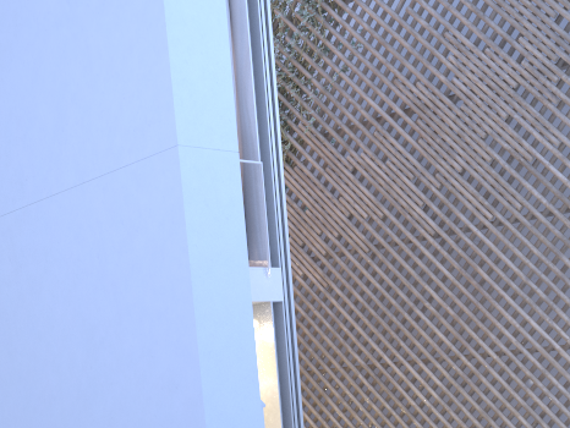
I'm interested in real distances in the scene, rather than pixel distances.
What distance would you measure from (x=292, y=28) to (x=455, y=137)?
1.55 m

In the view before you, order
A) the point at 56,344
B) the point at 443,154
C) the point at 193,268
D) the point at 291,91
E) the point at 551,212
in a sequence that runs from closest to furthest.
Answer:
the point at 193,268 → the point at 56,344 → the point at 551,212 → the point at 443,154 → the point at 291,91

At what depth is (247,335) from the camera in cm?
271

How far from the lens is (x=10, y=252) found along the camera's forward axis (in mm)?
3304

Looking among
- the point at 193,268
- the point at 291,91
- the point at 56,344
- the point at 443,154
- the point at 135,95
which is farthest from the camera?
the point at 291,91

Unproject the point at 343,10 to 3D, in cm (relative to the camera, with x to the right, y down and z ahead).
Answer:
(38, -123, 754)

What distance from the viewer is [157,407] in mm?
2717

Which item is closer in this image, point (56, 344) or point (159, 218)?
point (159, 218)

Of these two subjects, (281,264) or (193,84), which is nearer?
(193,84)

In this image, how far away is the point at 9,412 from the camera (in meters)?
3.34

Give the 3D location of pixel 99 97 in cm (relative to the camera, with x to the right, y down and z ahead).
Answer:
(-48, -28, 293)

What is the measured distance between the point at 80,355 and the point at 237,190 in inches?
27.3

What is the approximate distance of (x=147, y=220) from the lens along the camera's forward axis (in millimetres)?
2760

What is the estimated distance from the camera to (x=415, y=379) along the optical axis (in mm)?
6884

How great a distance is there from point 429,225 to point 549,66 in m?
1.13

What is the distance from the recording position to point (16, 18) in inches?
128

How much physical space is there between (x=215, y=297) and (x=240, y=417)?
1.01 ft

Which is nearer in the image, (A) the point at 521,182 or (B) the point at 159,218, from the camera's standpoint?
(B) the point at 159,218

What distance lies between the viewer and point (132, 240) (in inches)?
111

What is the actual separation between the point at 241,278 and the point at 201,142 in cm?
33

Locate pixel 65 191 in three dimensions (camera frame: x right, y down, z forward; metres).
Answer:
(-0.62, -0.05, 3.06)

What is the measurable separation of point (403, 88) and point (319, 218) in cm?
99

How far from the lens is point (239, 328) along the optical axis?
2.69 m
